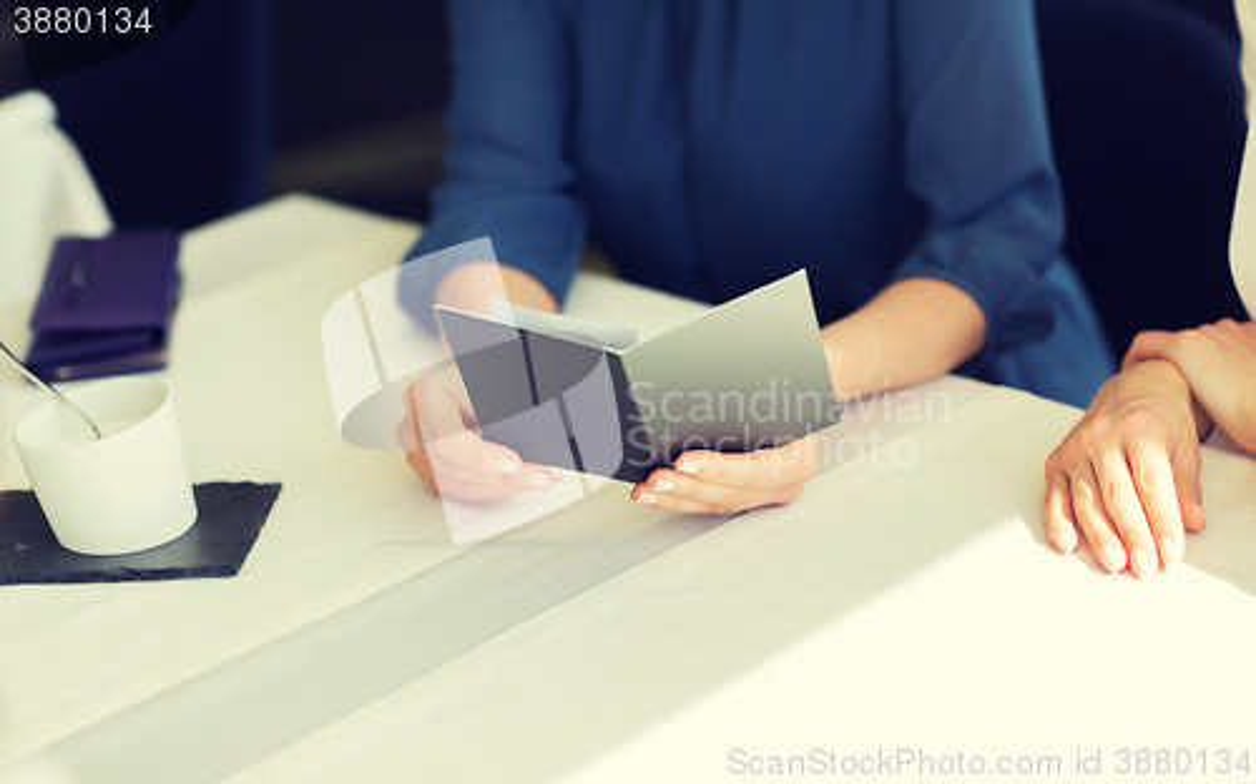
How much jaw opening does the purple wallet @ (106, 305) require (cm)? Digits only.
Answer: 9.7
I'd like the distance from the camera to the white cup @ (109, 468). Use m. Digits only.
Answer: 0.804
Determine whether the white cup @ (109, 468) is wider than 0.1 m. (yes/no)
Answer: no
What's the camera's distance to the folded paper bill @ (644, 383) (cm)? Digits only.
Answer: 76.8
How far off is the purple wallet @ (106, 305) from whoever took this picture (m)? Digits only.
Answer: 1.066
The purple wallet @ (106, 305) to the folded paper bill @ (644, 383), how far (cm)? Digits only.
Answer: 45.7
